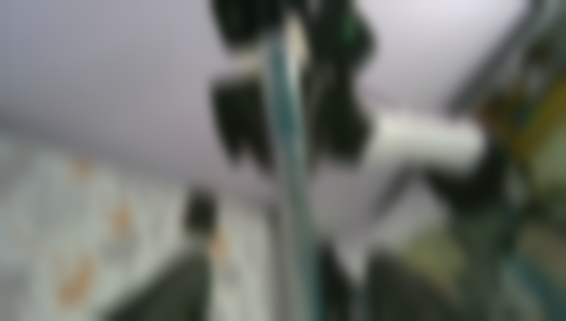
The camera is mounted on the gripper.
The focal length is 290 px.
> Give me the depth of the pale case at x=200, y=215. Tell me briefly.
The distance between the lens and the pale case at x=200, y=215 is 0.644 m.
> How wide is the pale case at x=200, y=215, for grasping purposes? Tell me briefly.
The pale case at x=200, y=215 is roughly 0.080 m across.
